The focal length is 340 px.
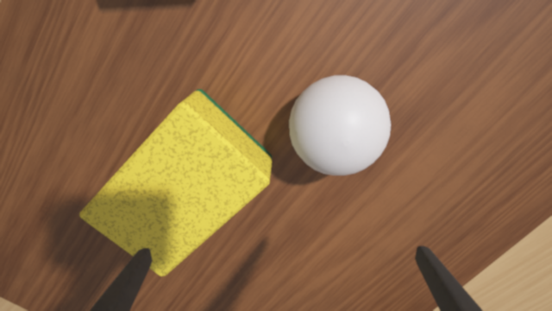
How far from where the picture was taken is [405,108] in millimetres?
219

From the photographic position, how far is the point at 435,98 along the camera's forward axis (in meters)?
0.216

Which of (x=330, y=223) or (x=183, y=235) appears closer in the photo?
(x=183, y=235)

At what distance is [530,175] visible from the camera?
0.768 ft

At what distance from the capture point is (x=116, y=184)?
200 mm

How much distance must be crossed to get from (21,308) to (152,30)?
0.272 metres

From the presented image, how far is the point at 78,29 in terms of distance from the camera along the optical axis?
207mm

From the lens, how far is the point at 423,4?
19.6 cm

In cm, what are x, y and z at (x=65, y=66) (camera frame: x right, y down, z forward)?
(-13.4, -5.6, 21.6)

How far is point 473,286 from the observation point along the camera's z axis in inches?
10.72

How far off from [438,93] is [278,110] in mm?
102

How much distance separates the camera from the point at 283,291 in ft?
0.917

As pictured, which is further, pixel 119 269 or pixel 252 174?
pixel 119 269

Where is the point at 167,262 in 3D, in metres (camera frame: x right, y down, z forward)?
(-0.070, 0.069, 0.221)

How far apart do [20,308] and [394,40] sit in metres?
0.370

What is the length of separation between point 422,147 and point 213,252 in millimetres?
173

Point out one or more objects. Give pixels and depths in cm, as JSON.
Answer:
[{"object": "ball", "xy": [340, 125], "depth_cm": 16.7}, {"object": "sponge", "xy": [181, 183], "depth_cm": 19.9}]

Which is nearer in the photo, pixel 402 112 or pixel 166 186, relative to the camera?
pixel 166 186
